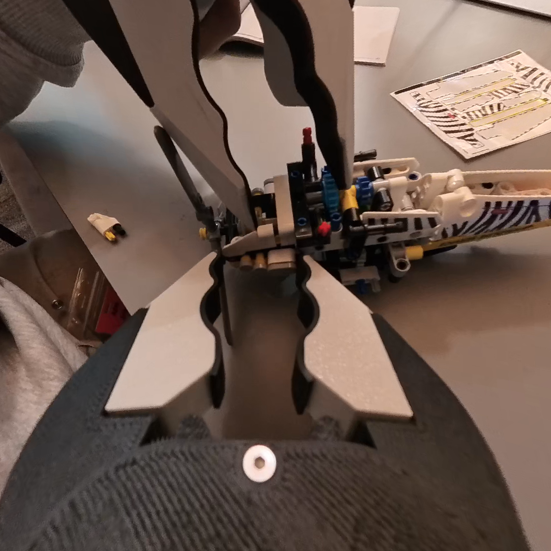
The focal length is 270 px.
Input: The point at (148, 538) and the point at (426, 26): how much farther off is the second one, in millimetres?
Output: Approximately 284mm
Input: Does the gap between the lens and the point at (514, 461) exceed 100mm?
Output: Yep
Input: Depth of the point at (106, 86) from the viewer, in millimetres?
Output: Approximately 296mm
Input: What's nearer the camera in this picture, the point at (493, 33) or the point at (514, 115)?
Output: The point at (514, 115)
